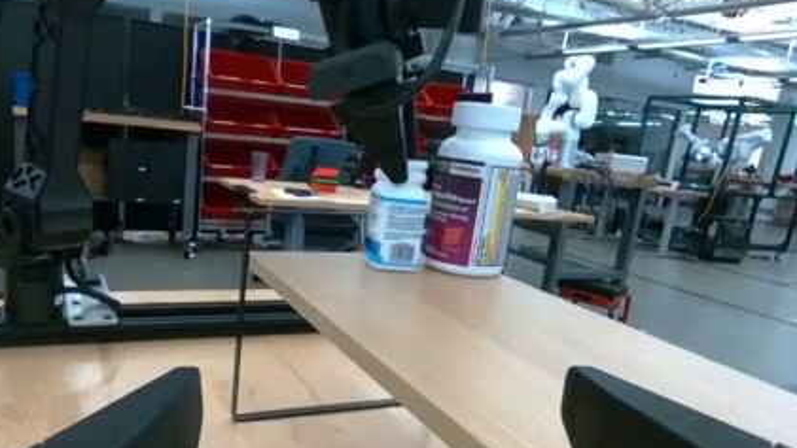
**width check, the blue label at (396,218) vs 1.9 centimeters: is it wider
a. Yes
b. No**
a. Yes

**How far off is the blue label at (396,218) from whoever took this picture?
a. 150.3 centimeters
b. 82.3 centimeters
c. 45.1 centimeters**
c. 45.1 centimeters

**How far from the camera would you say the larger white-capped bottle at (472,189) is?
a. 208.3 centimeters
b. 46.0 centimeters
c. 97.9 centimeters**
b. 46.0 centimeters

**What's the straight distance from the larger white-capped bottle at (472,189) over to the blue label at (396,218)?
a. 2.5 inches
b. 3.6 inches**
a. 2.5 inches

